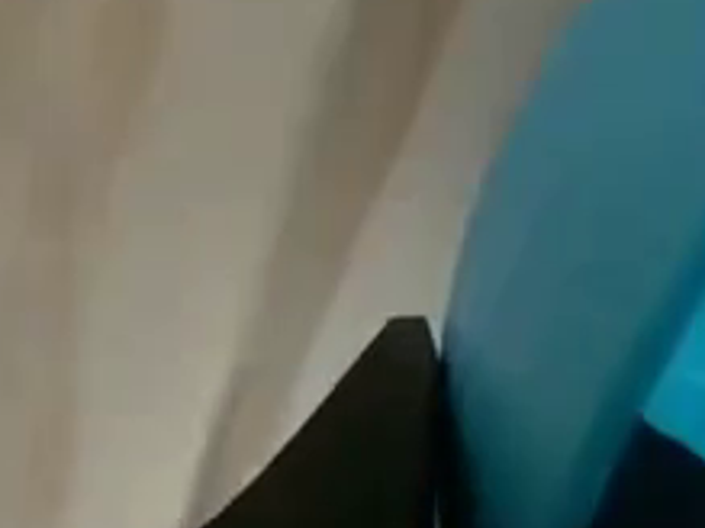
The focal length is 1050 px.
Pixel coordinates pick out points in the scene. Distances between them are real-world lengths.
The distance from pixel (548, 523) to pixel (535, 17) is 9.3 cm.
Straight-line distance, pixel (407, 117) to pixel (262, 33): 2.4 cm.
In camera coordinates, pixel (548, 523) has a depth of 6.6 cm.
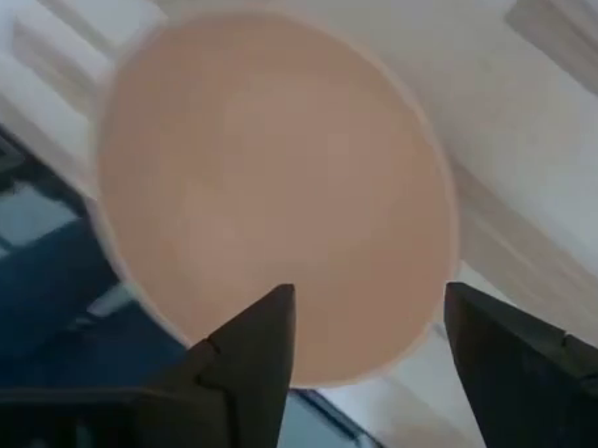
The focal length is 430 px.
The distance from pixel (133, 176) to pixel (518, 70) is 16.7 cm.
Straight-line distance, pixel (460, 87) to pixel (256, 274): 13.2 cm.
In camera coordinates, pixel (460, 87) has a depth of 17.4 cm.
